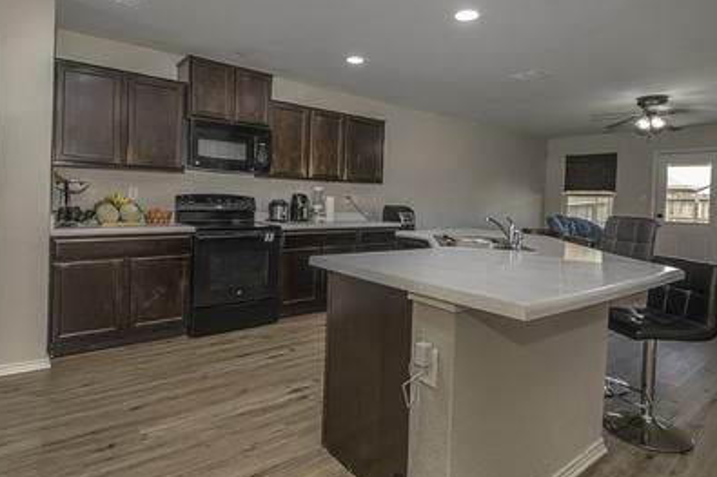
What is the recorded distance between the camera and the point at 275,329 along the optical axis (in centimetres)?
392

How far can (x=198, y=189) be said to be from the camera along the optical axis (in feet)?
13.7

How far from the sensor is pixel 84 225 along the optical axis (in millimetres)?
3397

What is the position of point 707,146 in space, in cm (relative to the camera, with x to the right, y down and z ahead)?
(508, -138, 623)

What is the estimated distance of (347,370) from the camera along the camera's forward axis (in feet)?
6.27

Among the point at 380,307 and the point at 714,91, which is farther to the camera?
the point at 714,91

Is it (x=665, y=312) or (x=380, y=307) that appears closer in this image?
(x=380, y=307)

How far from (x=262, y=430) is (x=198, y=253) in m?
1.76

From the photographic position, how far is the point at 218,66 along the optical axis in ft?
12.6

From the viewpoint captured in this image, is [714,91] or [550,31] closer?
[550,31]

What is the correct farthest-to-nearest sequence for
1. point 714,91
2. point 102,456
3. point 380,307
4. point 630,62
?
1. point 714,91
2. point 630,62
3. point 102,456
4. point 380,307

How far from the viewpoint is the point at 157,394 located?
2.61 m

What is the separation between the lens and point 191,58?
12.2ft

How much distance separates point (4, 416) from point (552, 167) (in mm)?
8398

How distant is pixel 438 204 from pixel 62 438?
5.31 m

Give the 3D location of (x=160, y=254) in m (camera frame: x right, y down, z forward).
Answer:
(-1.57, 0.11, 3.43)

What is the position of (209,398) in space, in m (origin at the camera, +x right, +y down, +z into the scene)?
(-0.87, 0.92, 2.60)

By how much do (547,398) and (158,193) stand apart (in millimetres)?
3541

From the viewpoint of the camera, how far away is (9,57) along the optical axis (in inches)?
103

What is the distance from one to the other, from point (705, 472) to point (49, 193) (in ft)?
13.0

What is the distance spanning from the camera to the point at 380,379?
173cm

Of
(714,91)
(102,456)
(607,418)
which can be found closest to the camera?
(102,456)

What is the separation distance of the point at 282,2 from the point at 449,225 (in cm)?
468
